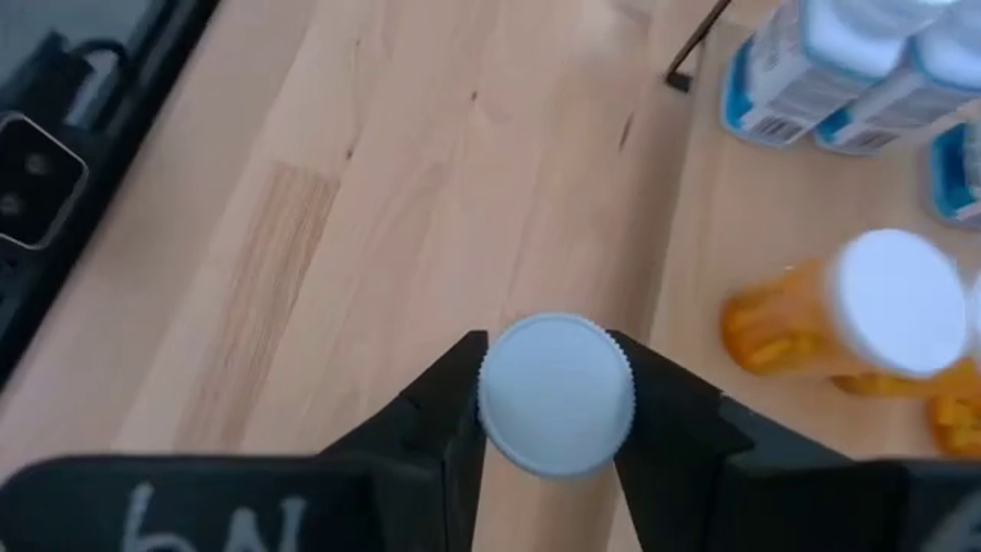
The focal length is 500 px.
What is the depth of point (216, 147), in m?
0.243
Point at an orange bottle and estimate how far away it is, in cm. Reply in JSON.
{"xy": [860, 313], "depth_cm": 14.6}
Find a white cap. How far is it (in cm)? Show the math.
Position in the image: (557, 377)
Endpoints: (556, 313), (556, 476)
Size in the image = 476 - 313 = 163 px
Physical size: about 2.6 cm
Distance = focal length * physical size / size in the image = 500 * 2.6 / 163 = 8.0 cm
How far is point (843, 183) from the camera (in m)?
0.243
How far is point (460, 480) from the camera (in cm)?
7.5
